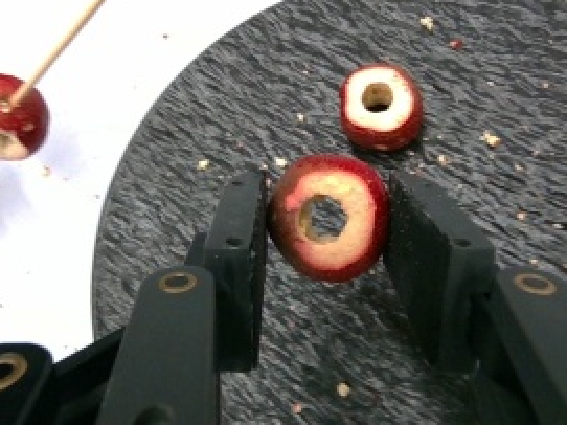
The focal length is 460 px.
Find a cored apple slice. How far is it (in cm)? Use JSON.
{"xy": [333, 258], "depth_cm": 9.6}
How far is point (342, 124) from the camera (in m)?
0.162
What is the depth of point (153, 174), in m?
0.186
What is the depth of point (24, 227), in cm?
22.2
